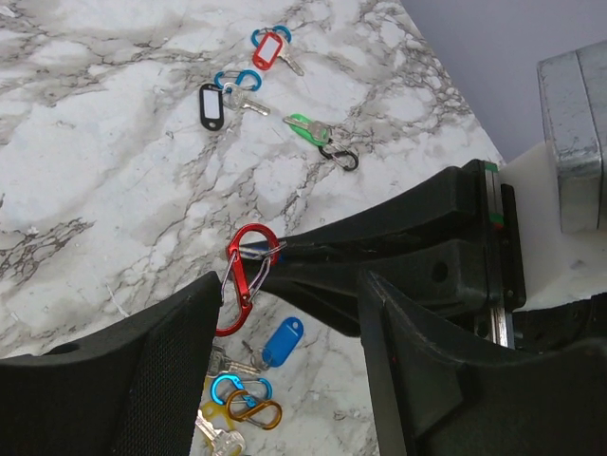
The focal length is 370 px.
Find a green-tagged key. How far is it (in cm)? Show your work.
Location: (315, 132)
Endpoints: (284, 121), (329, 137)
Span in the image = √((329 − 284)² + (137 − 121)²) = 48 px
Actual span ≈ 5.3 cm
Distance = focal length × actual span ÷ span in the image = 370 × 5.3 ÷ 48 = 40.9 cm
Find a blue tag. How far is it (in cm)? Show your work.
Location: (283, 341)
Endpoints: (267, 363), (298, 320)
Span in the image = √((298 − 267)² + (363 − 320)²) = 53 px
Actual span ≈ 4.6 cm
Distance = focal length × actual span ÷ span in the image = 370 × 4.6 ÷ 53 = 32.1 cm
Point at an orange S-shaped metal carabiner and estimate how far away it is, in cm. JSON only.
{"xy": [243, 292], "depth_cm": 15.5}
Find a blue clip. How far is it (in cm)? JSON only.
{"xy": [277, 28], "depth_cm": 42.4}
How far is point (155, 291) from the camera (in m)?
0.288
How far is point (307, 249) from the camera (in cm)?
17.9
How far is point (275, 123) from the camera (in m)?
0.392
